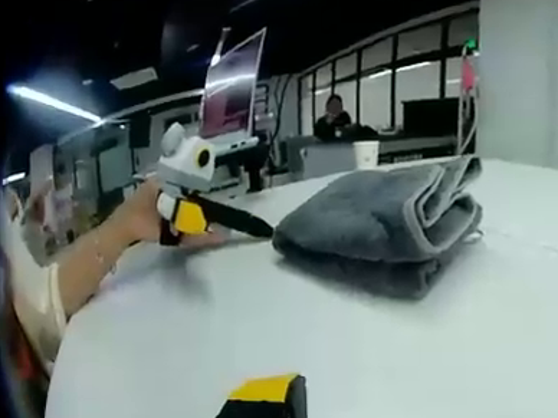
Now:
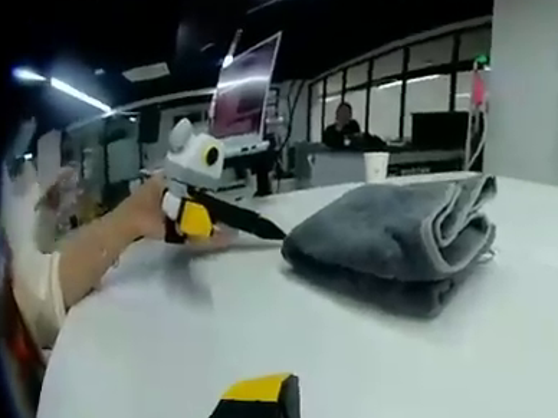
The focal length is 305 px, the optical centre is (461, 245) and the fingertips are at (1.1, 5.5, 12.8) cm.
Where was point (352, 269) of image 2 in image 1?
[339, 255]
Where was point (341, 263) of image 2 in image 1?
[329, 250]
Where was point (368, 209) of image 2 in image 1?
[355, 195]
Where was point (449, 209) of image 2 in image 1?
[432, 189]
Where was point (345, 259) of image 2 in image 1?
[333, 246]
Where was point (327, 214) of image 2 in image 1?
[314, 204]
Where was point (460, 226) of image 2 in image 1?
[445, 206]
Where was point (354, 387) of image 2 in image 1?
[346, 372]
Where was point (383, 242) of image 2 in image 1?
[369, 226]
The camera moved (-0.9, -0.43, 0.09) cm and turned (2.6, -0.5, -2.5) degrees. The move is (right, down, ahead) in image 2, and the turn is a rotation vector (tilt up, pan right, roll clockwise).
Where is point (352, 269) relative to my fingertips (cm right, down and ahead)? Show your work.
In image 1: (339, 255)
Lens distortion: too large to triangulate
Depth: about 24.3 cm
Right of the camera: about -9.2 cm
Down from the camera: about 2.0 cm
From the fingertips = (right, down, depth) - fingertips = (-9.2, 2.0, 24.3) - (1.1, 5.5, 12.8) = (-10.3, -3.5, 11.5) cm
If I closed now, would that point be between the fingertips? no
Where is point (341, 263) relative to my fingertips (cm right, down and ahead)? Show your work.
In image 1: (329, 250)
Lens distortion: small
With the camera's turn undone = (329, 250) rotated by (-2.6, 0.5, 2.5) degrees = (332, 258)
Parallax in x = 332 - 341 = -9 px, too small to triangulate
Depth: about 24.2 cm
Right of the camera: about -10.1 cm
Down from the camera: about 1.5 cm
From the fingertips = (right, down, depth) - fingertips = (-10.1, 1.5, 24.2) - (1.1, 5.5, 12.8) = (-11.2, -4.0, 11.4) cm
If I closed now, would that point be between the fingertips? no
